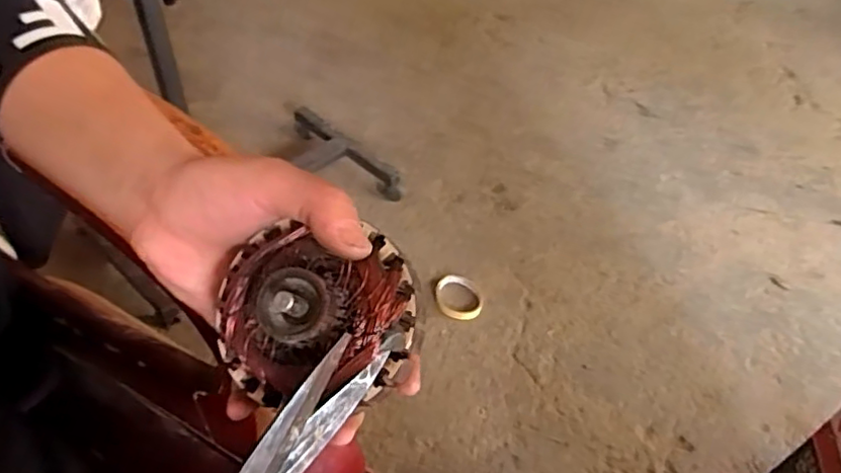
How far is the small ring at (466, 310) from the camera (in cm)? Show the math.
Edges: (434, 297), (483, 297)
Physical span ≈ 8.3 cm
Span in the image = 483 - 434 = 49 px
Focal length ≈ 620 px
Distance from the camera = focal length · physical span / span in the image = 620 · 8.3 / 49 = 105.0 cm
